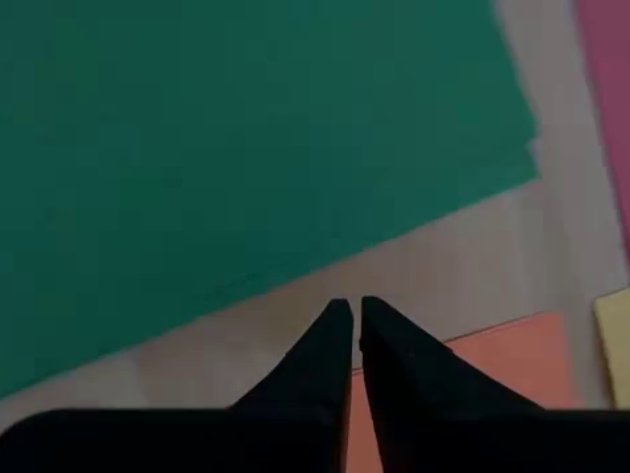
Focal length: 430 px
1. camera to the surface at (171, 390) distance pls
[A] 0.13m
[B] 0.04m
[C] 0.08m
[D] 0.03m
[A] 0.13m
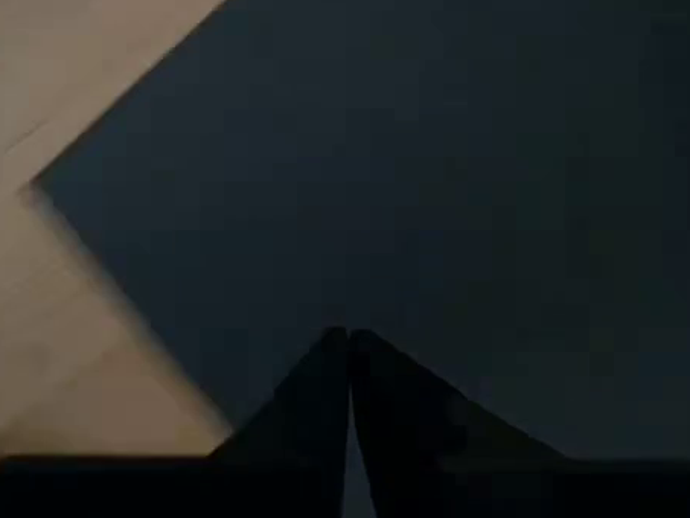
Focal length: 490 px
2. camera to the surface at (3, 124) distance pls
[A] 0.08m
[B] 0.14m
[B] 0.14m
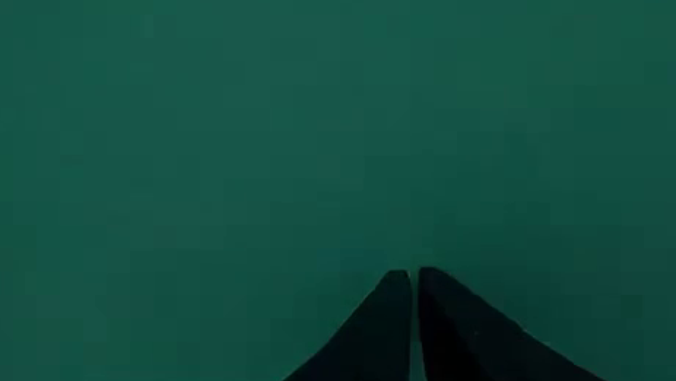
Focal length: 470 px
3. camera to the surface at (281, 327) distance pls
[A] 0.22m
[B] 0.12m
[B] 0.12m
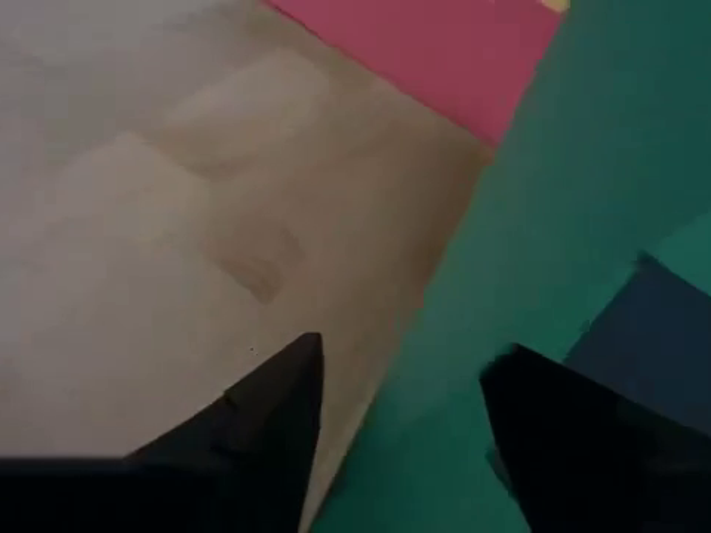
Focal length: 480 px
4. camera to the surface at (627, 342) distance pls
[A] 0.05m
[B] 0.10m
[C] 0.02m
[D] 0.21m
[D] 0.21m
